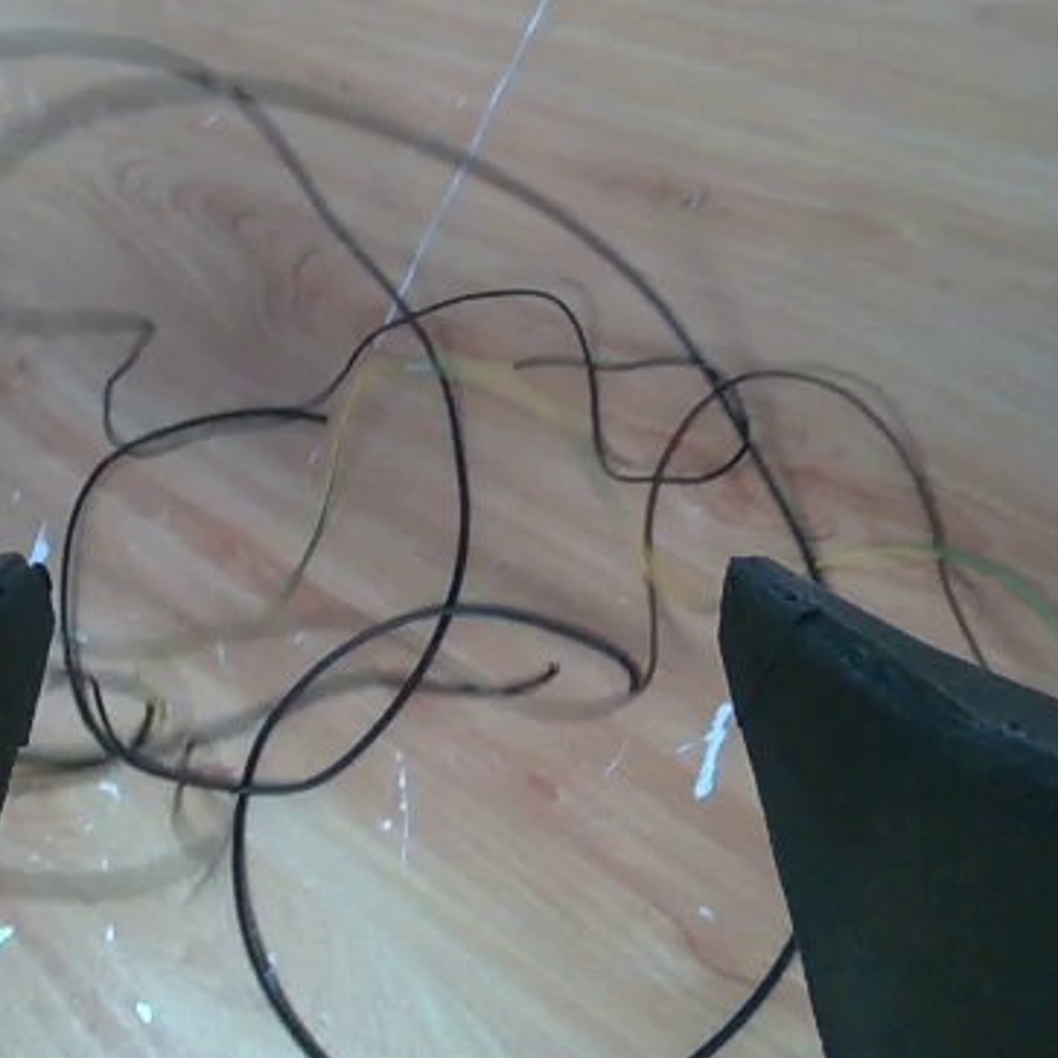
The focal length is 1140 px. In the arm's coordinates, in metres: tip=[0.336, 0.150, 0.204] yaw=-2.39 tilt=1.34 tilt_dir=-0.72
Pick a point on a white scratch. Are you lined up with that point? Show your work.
White scratch: pixel (534, 18)
Spot straight below the gripper: (638, 787)
Gap right in the picture ≈ -0.011 m
Gap up in the picture ≈ 0.280 m
Picture right, in the arm's axes = (cos(yaw), sin(yaw)) = (cos(-2.39), sin(-2.39)) = (-0.731, -0.683)
Picture up, in the arm's axes = (-sin(yaw), cos(yaw)) = (0.683, -0.731)
Move = gap right · picture right + gap up · picture up = -0.011 · (-0.731, -0.683) + 0.280 · (0.683, -0.731) = (0.199, -0.197) m
Target = tip + move = (0.336, 0.150) + (0.199, -0.197) = (0.535, -0.047) m
Distance to move = √(0.199² + (-0.197)²) = 0.280 m
Lined up (within 0.02 m)? 0.280 ≥ 0.02, so no
